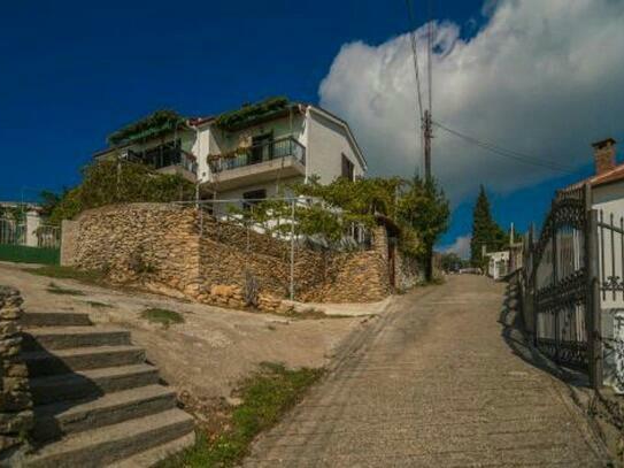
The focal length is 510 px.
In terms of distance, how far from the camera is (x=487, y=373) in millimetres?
7534

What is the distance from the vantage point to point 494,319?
1286 centimetres

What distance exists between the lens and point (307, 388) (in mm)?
7279

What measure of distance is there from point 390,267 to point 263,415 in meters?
16.1

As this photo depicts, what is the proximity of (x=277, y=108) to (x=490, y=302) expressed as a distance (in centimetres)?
1554

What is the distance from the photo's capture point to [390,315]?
1438 cm

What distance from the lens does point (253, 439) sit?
5.36 m

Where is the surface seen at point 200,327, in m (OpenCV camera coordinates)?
(-1.98, 1.65, 9.08)

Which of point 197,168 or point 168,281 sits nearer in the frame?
point 168,281

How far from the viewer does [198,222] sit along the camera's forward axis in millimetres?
16070

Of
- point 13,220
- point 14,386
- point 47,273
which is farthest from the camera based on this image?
point 13,220

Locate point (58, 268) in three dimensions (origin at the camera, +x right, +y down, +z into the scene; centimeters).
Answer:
(-823, 112, 1641)

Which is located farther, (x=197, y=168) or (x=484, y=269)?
(x=484, y=269)

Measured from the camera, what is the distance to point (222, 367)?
24.2 ft

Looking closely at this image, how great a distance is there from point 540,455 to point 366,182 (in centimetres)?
1777

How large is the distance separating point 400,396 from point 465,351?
3.04 metres

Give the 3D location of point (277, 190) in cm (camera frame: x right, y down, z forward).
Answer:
(-175, -221, 2593)

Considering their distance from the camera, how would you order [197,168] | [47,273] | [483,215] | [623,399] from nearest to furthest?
[623,399], [47,273], [197,168], [483,215]

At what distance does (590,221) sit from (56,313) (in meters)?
6.55

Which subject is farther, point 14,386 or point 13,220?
point 13,220

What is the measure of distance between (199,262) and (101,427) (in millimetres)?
10946

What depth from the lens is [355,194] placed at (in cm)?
2084

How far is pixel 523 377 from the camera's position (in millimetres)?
7190
